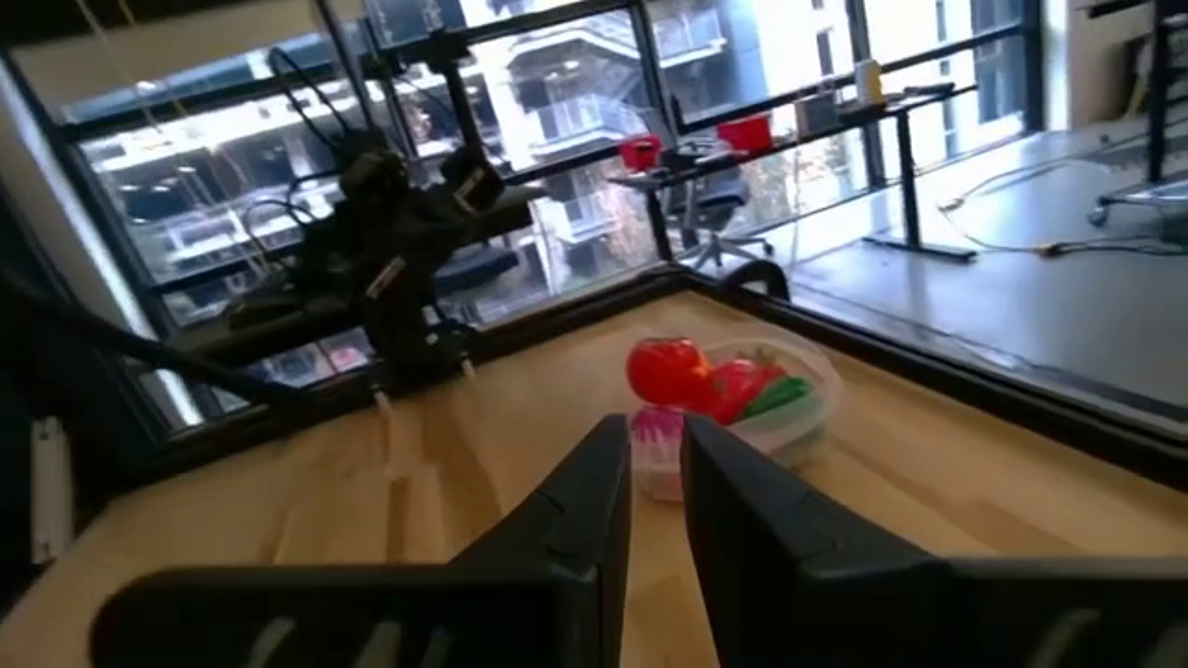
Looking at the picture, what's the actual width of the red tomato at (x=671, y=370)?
6.2 centimetres

